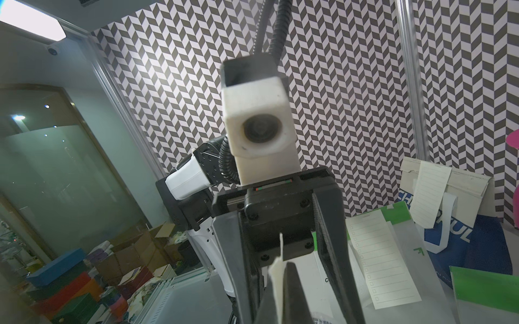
The distance between the lens and the lined slip at [390, 282] is 0.281 m.
The width across the lined slip at [390, 282] works out to 0.063 m.
